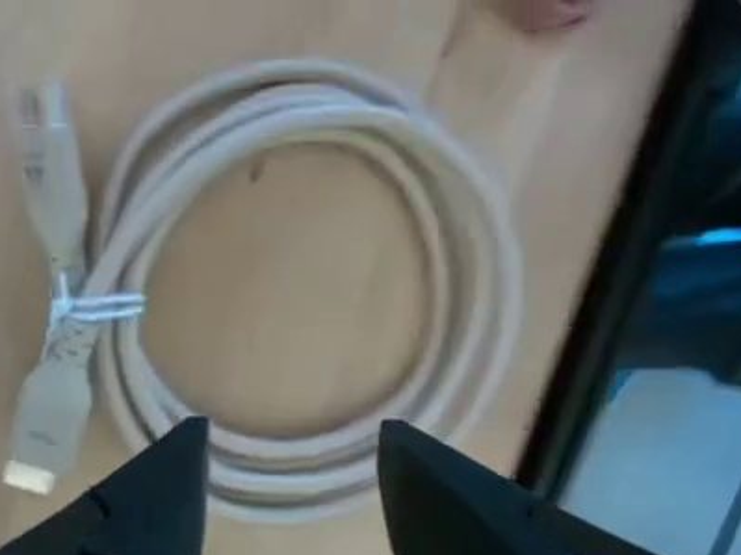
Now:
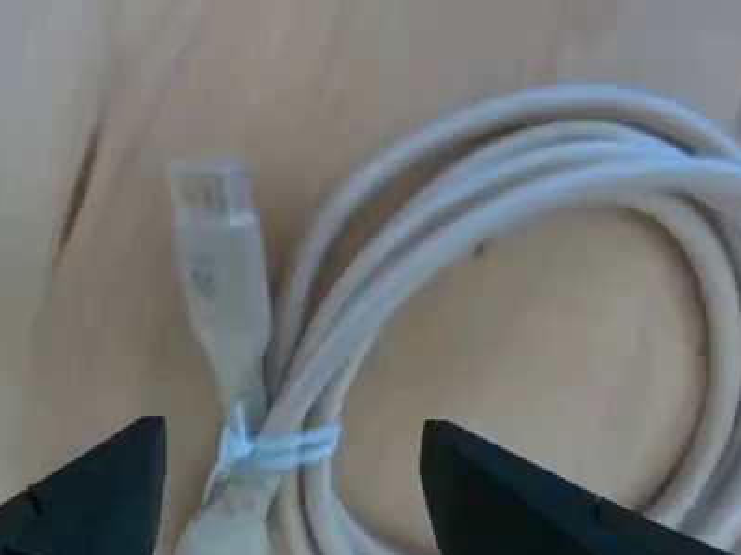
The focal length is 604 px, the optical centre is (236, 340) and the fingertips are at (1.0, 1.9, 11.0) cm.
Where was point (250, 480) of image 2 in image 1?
[72, 332]
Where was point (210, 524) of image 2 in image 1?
[41, 371]
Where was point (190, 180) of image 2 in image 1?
[24, 95]
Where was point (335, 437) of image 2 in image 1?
[142, 303]
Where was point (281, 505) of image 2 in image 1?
[99, 356]
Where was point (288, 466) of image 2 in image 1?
[103, 321]
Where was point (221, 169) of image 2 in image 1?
[48, 87]
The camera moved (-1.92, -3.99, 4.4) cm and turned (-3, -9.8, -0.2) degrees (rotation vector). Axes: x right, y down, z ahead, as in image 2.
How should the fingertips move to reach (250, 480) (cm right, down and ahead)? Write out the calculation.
Match in image 1: (72, 332)
Lens distortion: small
Corrected for the turn = (72, 332) rotated by (3, 9.8, 0.2) degrees = (179, 301)
Disparity in y = 301 − 480 = -179 px
Pixels from centre = 301 − 340 = -39 px
Depth = (focal length × move down − pixels from centre × move ahead) / disparity = (604 × (-3.99) − (-39) × 4.4) / (-179) = (-2409.96 − (-171.6)) / (-179) = -2238.36 / (-179) = 12.5 cm
Right of the camera = (x − centre x) × depth / focal length = (250 − 236) × 12.5 / 604 = 0.3 cm
Down from the camera = (y − centre y) × depth / focal length = (480 − 340) × 12.5 / 604 = 2.9 cm
From the fingertips = (right, down, depth) − fingertips = (0.3, 2.9, 12.5) − (1.0, 1.9, 11.0) = (-0.7, 1.0, 1.5) cm
Between the fingers? maybe
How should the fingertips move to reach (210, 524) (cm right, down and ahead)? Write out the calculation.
Match in image 1: (41, 371)
Lens distortion: small
Corrected for the turn = (41, 371) rotated by (3, 9.8, 0.2) degrees = (150, 338)
Disparity in y = 338 − 524 = -186 px
Pixels from centre = 338 − 340 = -2 px
Depth = (focal length × move down − pixels from centre × move ahead) / disparity = (604 × (-3.99) − (-2) × 4.4) / (-186) = (-2409.96 − (-8.8)) / (-186) = -2401.16 / (-186) = 12.9 cm
Right of the camera = (x − centre x) × depth / focal length = (210 − 236) × 12.9 / 604 = -0.6 cm
Down from the camera = (y − centre y) × depth / focal length = (524 − 340) × 12.9 / 604 = 3.9 cm
From the fingertips = (right, down, depth) − fingertips = (-0.6, 3.9, 12.9) − (1.0, 1.9, 11.0) = (-1.6, 2.0, 1.9) cm
Between the fingers? no
